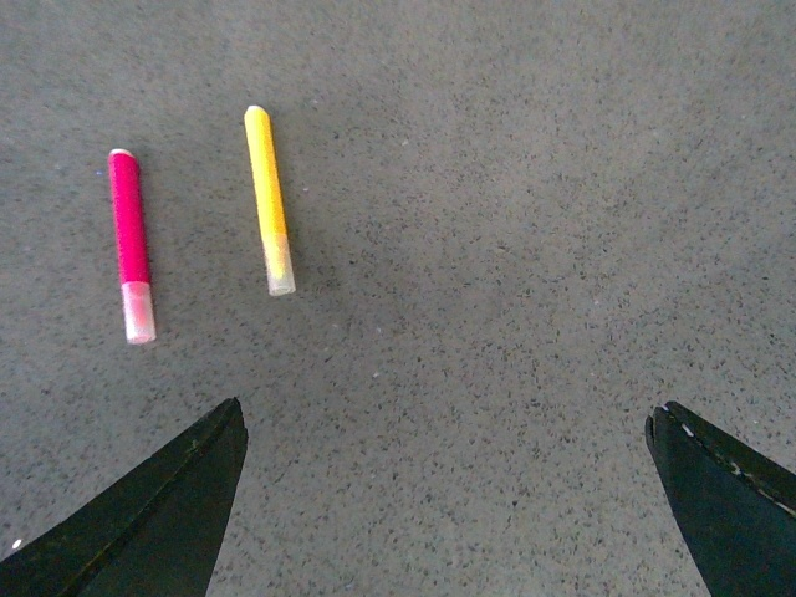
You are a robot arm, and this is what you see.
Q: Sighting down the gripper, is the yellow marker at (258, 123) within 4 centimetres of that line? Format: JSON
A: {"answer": false}
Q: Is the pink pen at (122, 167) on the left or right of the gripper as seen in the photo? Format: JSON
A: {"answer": "left"}
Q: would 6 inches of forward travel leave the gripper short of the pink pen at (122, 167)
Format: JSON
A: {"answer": true}
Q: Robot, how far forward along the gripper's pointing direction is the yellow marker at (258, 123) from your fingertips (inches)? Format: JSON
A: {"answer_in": 10.4}
